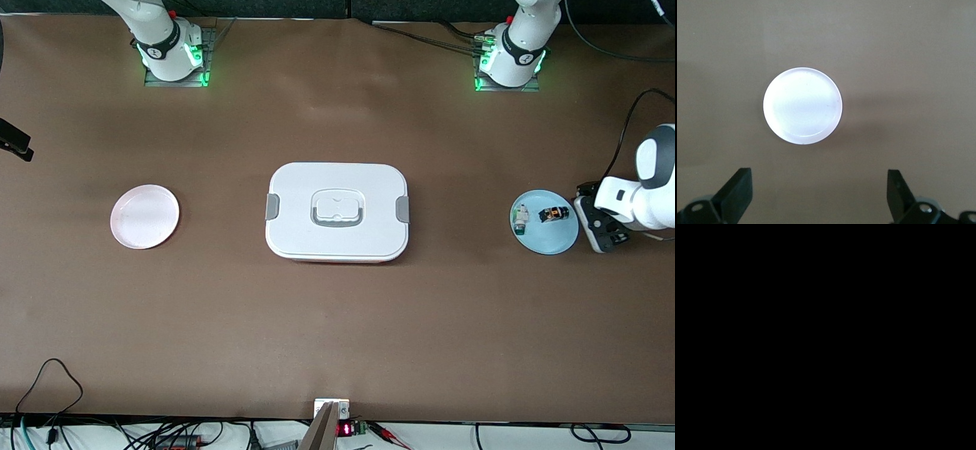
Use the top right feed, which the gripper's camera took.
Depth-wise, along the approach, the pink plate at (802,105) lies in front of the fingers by 39.5 cm.
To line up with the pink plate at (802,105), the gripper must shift left.
